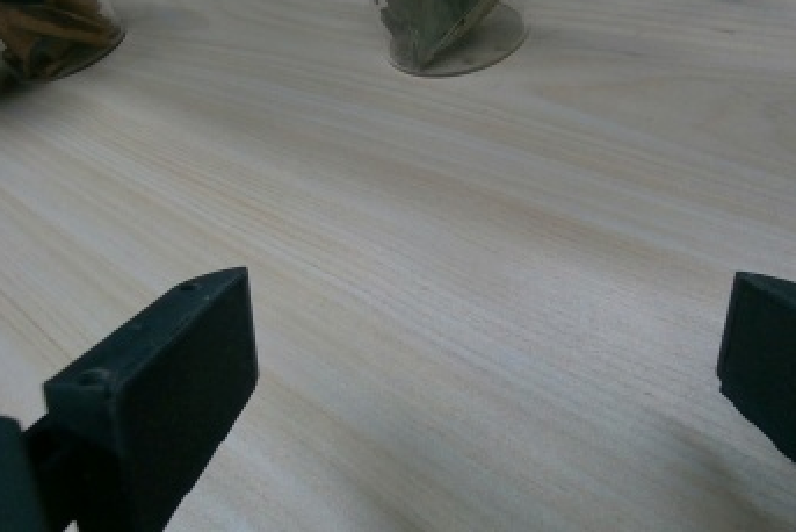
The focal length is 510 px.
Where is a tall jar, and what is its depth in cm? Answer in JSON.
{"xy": [453, 19], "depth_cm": 19.4}
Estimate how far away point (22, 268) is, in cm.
17.8
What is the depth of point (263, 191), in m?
0.180
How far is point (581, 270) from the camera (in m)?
0.136
